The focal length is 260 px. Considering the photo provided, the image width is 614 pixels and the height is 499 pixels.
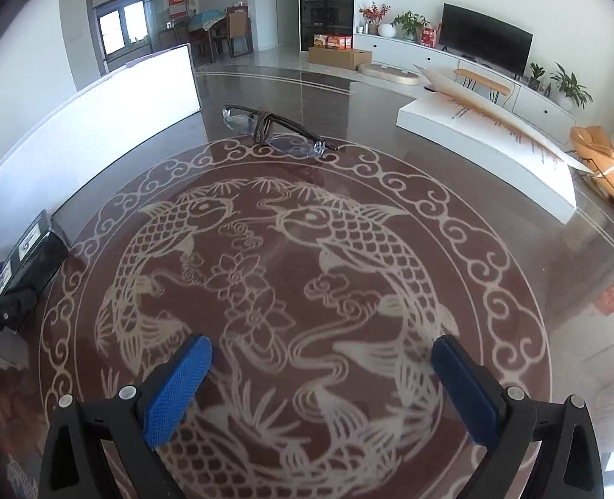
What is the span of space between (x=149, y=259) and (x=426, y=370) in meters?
0.173

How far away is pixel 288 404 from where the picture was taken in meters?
0.097

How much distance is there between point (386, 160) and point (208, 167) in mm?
151

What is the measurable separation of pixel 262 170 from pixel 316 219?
0.070 meters

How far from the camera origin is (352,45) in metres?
2.264

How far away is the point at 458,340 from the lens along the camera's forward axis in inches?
4.30

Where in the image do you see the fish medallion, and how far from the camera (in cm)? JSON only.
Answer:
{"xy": [299, 292], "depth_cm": 13.1}

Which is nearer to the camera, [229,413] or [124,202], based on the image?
[229,413]

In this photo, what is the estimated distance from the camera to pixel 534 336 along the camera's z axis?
0.339ft

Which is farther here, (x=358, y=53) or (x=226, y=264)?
(x=358, y=53)

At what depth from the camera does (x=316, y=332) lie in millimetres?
118

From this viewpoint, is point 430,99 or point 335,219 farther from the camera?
point 430,99

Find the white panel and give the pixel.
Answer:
[82, 140]

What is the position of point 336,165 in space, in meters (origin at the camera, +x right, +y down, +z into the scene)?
(0.023, -0.066, 0.199)

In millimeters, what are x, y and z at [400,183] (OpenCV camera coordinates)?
(70, -51, 184)

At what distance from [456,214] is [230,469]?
203 mm

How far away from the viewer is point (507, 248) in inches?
5.63

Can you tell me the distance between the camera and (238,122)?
263 millimetres

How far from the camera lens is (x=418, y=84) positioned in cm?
199.8

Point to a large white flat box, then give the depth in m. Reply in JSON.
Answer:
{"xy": [486, 140], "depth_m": 0.192}
